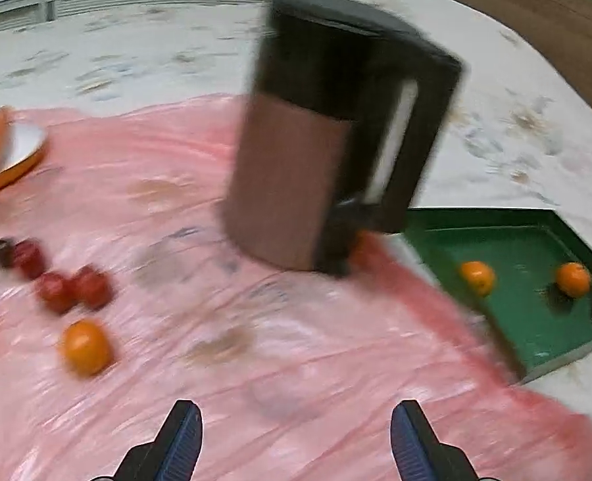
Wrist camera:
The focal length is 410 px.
Next: the point at [74, 204] or the point at [504, 217], which is closer to the camera?
A) the point at [504, 217]
B) the point at [74, 204]
Answer: B
What is the depth value of the point at [393, 301]?
A) 124.9 cm
B) 18.9 cm
C) 35.4 cm
D) 66.5 cm
Answer: C
Please determine how far apart the point at [46, 459] and the point at [81, 347] are.
A) 4.0 cm
B) 8.0 cm
C) 5.7 cm
Answer: B
What is the distance between the point at [393, 301] and the point at [520, 22], measured point to point?
A) 137.4 cm
B) 331.0 cm
C) 213.3 cm
D) 88.6 cm
Answer: A
Of the two, the point at [520, 22] and the point at [81, 347], which one is farther back?
A) the point at [520, 22]
B) the point at [81, 347]
Answer: A
How far does the point at [46, 459] lie from the point of view of this shot?
A) 9.0 cm
B) 18.9 cm
Answer: B
What is the direct line distance between the point at [253, 221] and the point at [504, 217]?
A) 6.7 cm
B) 20.2 cm
C) 11.7 cm
D) 34.9 cm
Answer: D
Depth reading at the point at [253, 221]?
A) 230.7 cm
B) 125.2 cm
C) 36.8 cm
D) 67.9 cm
Answer: C
